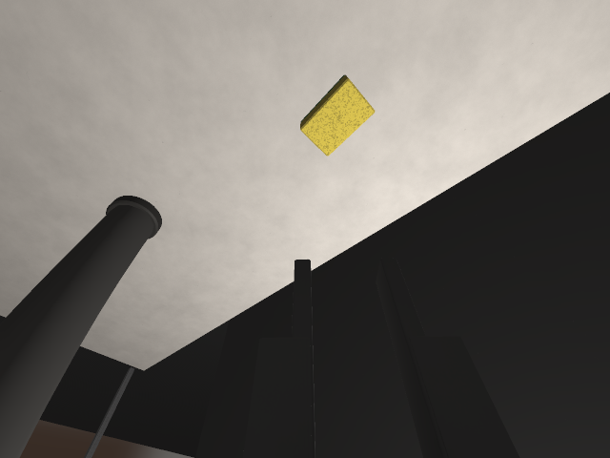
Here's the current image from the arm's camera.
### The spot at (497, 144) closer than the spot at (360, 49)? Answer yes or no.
No

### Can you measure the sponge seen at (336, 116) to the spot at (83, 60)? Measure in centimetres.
34.7

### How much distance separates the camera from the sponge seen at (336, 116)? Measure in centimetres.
36.8

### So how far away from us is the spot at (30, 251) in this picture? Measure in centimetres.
56.0

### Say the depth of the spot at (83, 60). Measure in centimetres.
35.7

